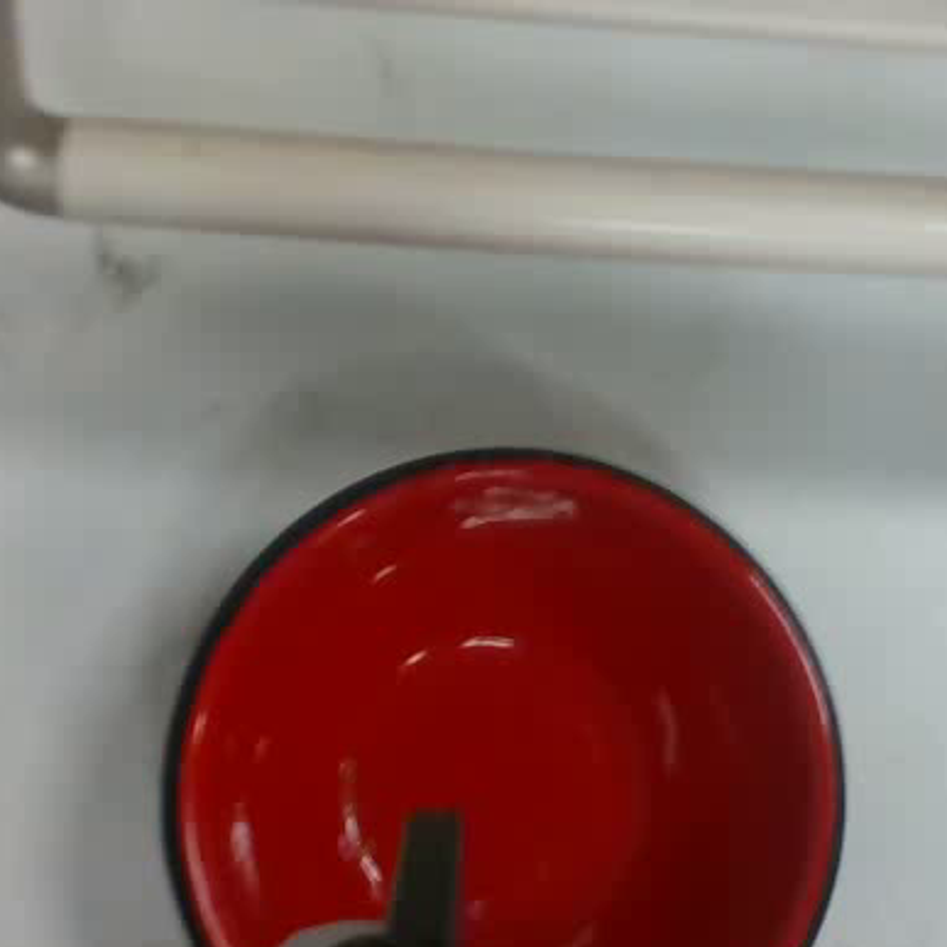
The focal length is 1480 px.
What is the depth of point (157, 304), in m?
0.400
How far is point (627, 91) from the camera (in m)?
0.423
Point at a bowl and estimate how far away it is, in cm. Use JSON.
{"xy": [512, 732], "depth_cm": 39.2}
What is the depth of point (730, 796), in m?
0.376
